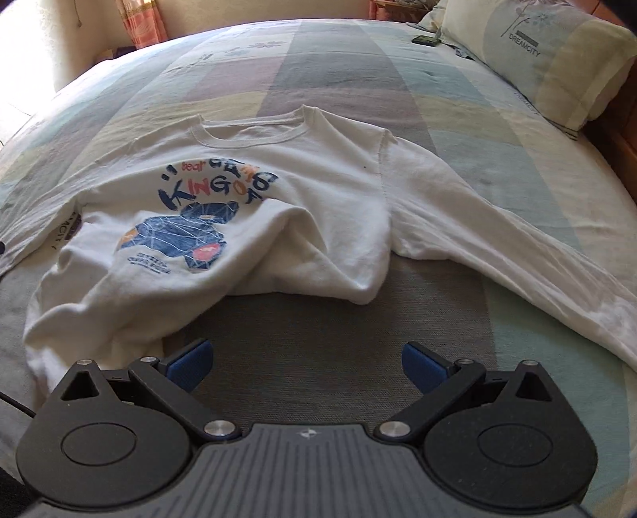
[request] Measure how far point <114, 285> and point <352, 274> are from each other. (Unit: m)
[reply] about 0.17 m
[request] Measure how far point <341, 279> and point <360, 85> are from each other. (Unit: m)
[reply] about 0.40 m
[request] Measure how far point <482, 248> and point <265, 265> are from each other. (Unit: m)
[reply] about 0.19 m
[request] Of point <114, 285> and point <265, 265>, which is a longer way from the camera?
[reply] point <265, 265>
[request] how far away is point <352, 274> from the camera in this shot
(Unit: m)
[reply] about 0.21 m
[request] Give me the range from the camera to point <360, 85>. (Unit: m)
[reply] about 0.43 m
